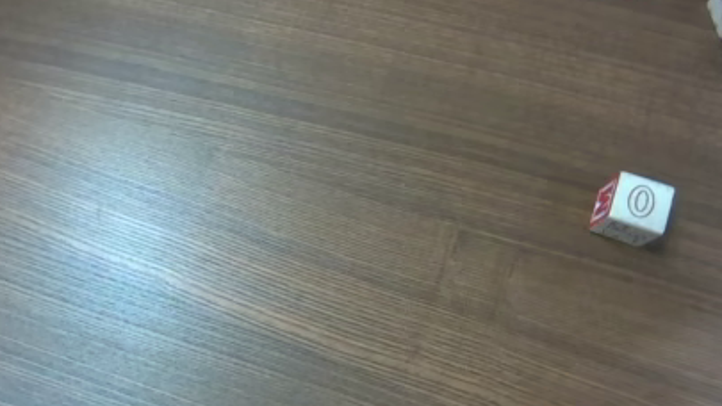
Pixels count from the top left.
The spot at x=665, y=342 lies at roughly 14 in from the camera.
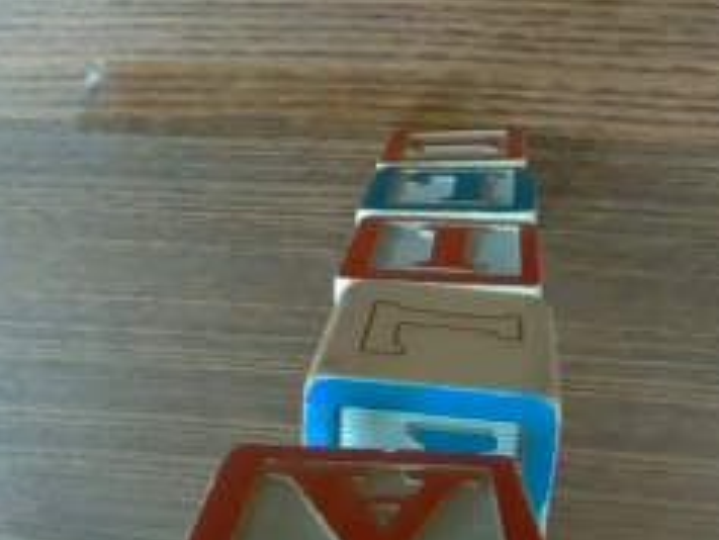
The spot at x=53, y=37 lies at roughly 9 in from the camera.
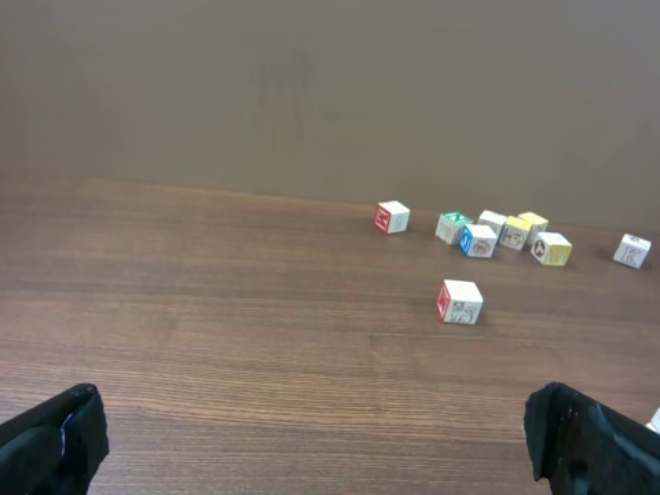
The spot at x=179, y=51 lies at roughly 21 in from the camera.
